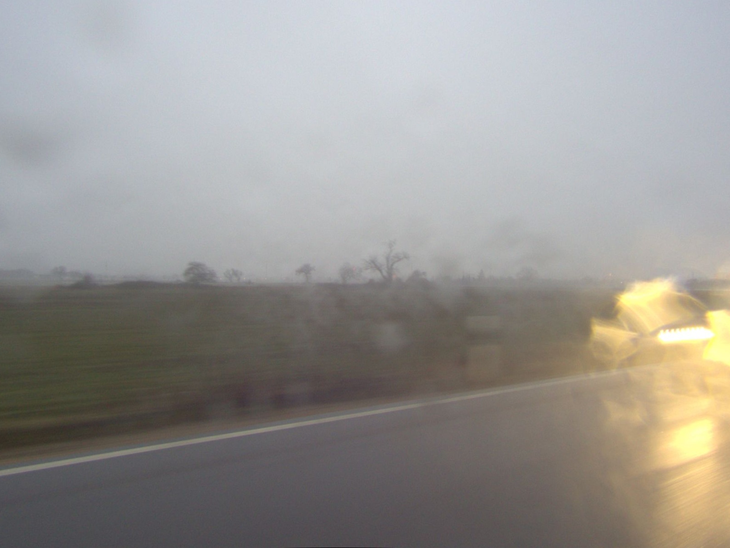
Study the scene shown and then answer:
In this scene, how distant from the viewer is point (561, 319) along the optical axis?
93.5 ft

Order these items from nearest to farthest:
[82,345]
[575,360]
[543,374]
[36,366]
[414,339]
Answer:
[543,374], [575,360], [36,366], [82,345], [414,339]

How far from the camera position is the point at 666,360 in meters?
9.81

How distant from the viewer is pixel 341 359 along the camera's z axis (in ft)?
45.2

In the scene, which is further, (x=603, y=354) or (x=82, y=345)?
(x=82, y=345)

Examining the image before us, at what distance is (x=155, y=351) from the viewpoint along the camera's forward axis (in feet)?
46.9

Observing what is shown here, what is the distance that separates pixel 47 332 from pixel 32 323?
4.81 metres

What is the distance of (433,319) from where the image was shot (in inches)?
1110

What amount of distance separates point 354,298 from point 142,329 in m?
34.5

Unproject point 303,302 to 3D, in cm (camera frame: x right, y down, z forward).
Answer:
(-628, 271, 4494)

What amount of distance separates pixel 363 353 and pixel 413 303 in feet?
103

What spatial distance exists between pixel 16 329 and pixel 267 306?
1986cm

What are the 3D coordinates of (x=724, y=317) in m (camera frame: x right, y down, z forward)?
(6.76, 0.79, 8.83)

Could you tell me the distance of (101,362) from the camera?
1276cm

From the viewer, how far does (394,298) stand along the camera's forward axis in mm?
53967

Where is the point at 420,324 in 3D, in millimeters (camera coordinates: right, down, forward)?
(2979, 2623, 24573)

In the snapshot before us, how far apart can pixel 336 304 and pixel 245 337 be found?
24275mm

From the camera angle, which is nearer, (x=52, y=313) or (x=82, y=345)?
(x=82, y=345)

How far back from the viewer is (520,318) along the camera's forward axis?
29117 millimetres

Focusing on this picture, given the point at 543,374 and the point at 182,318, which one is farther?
the point at 182,318

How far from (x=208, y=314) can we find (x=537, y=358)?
23.3m

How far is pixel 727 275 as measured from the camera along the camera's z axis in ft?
28.4

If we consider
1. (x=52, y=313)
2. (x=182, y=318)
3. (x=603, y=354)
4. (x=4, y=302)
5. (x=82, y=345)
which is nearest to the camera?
(x=603, y=354)
